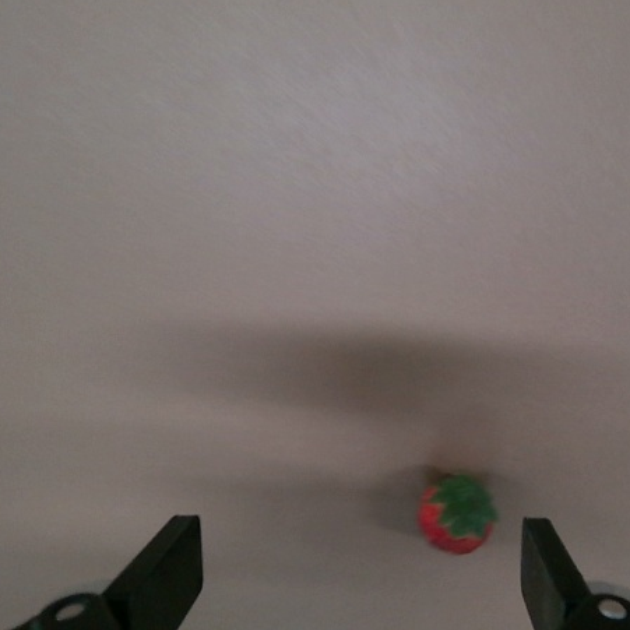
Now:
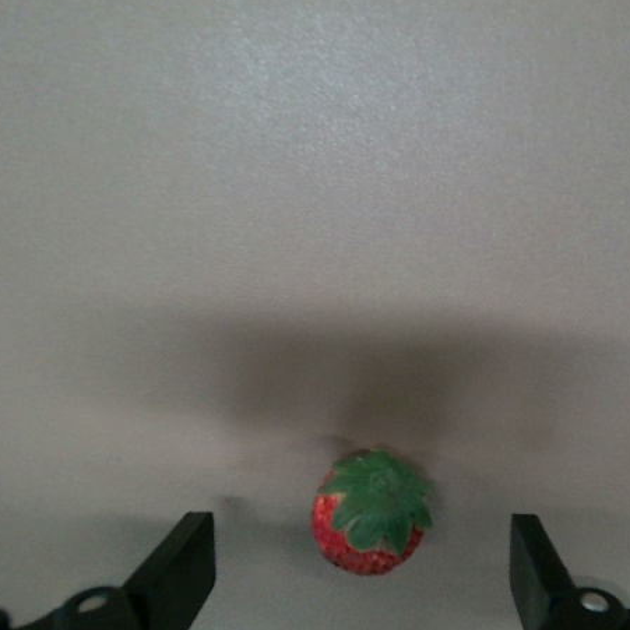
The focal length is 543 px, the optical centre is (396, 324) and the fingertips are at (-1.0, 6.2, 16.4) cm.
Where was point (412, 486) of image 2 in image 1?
[483, 494]
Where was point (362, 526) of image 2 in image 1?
[458, 524]
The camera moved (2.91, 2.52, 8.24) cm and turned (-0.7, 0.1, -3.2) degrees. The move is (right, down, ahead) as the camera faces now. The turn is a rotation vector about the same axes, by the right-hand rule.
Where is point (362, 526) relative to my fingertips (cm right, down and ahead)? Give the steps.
Same point in image 1: (458, 524)
Lens distortion: small
With the camera's turn undone = (458, 524) rotated by (0.7, -0.1, 3.2) degrees = (446, 520)
Disparity in x = 446 − 362 = 84 px
Pixels from centre = 446 − 396 = 50 px
Depth = (focal length × move right − pixels from centre × move ahead) ÷ disparity = (543 × 2.91 − 50 × 8.24) ÷ 84 = (1580.13 − 412) ÷ 84 = 1168.13 ÷ 84 = 13.9 cm
Right of the camera = (x − centre x) × depth ÷ focal length = (362 − 396) × 13.9 ÷ 543 = -0.9 cm
Down from the camera = (y − centre y) × depth ÷ focal length = (526 − 324) × 13.9 ÷ 543 = 5.2 cm
From the fingertips = (right, down, depth) − fingertips = (-0.9, 5.2, 13.9) − (-1.0, 6.2, 16.4) = (0.1, -1.0, -2.5) cm
Between the fingers? maybe
